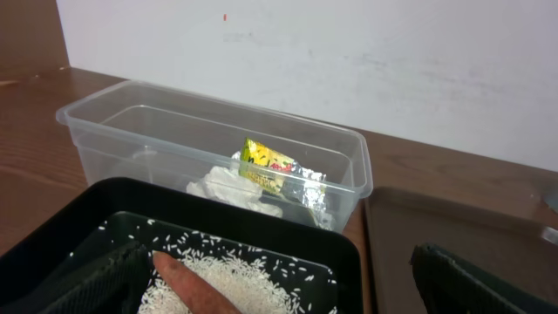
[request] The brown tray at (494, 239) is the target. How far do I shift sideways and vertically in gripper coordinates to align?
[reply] Right: 28.4 cm / down: 19.0 cm
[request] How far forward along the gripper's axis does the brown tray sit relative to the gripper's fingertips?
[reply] 21.7 cm
